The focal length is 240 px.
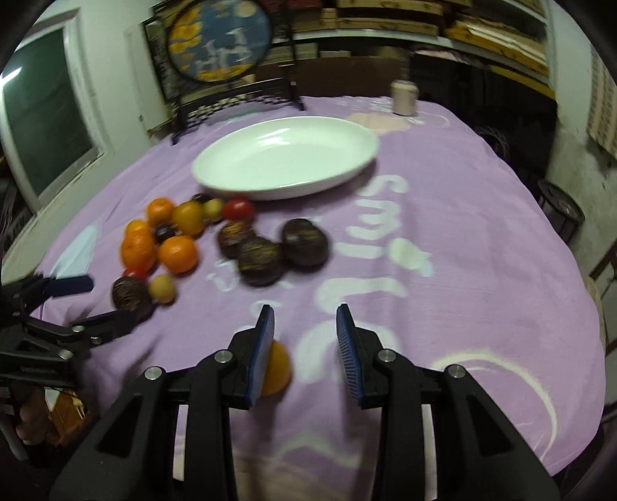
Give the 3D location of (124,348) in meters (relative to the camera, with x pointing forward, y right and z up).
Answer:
(0.143, -0.152, -0.081)

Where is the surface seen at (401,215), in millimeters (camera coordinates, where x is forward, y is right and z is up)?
(218, 94, 36)

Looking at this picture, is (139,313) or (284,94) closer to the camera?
(139,313)

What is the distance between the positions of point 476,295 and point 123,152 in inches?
65.91

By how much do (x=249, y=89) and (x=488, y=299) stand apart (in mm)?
714

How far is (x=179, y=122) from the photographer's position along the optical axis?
557 mm

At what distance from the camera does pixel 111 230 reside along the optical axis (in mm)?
270

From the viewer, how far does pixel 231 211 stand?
224 mm

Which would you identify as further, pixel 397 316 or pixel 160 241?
pixel 160 241

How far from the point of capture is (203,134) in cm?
51.2

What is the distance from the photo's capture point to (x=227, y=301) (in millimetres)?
176

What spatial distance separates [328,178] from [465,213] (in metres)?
0.15

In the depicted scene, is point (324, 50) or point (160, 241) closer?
point (160, 241)

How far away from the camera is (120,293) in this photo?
5.69 inches

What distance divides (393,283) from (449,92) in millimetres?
3066

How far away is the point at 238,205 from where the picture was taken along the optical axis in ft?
0.73

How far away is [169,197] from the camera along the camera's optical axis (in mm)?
305
